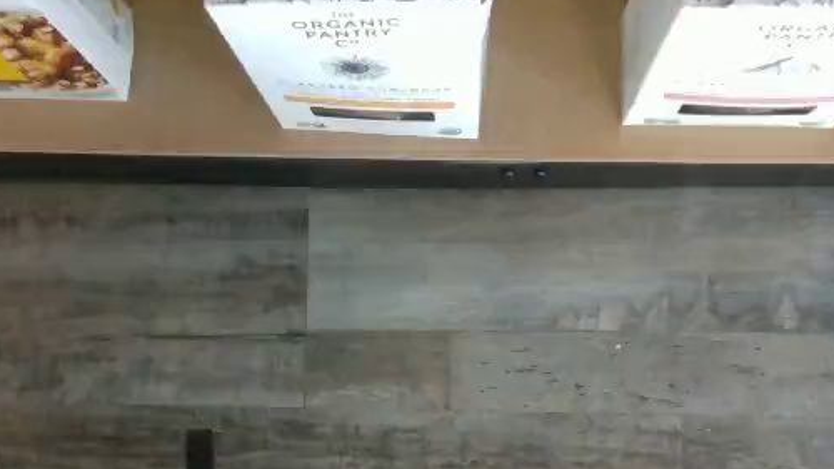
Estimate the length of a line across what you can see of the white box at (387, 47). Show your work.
Physical size ≈ 12.1 cm
Edge pixels: (231, 47), (487, 47)
Size in pixels = 487 − 231 = 256 px
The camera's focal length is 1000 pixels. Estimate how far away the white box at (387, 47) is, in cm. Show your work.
Distance from the camera = focal length × physical size / size in pixels = 1000 × 12.1 / 256 = 47.3 cm
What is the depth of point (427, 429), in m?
0.667
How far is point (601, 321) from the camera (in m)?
0.659
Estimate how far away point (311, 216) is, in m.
0.685
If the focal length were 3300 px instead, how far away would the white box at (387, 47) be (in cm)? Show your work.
Distance from the camera = focal length × physical size / size in pixels = 3300 × 12.1 / 256 = 156.0 cm
